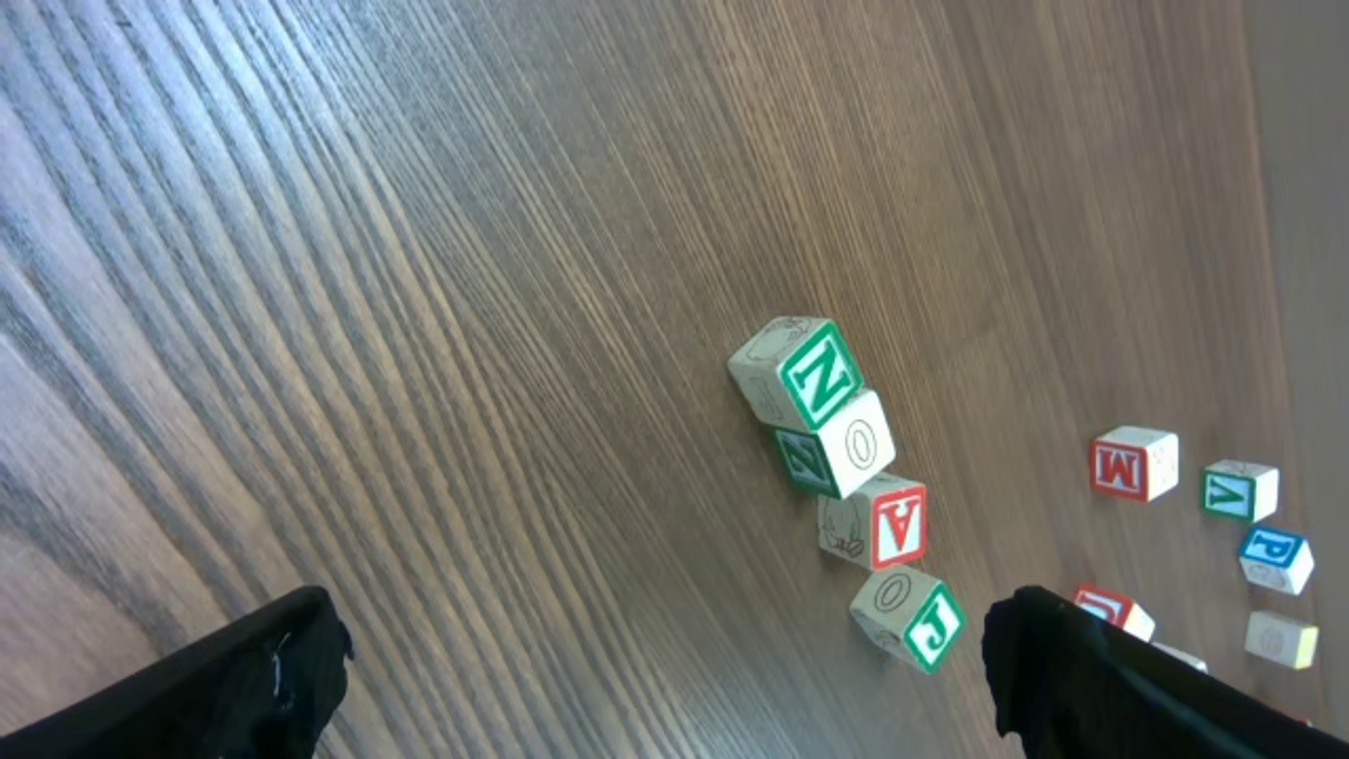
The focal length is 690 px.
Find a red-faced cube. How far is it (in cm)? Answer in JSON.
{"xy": [873, 523], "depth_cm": 25.5}
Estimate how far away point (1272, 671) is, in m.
0.529
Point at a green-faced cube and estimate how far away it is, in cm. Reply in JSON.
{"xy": [835, 454], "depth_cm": 24.1}
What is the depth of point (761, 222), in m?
0.253
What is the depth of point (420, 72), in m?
0.191
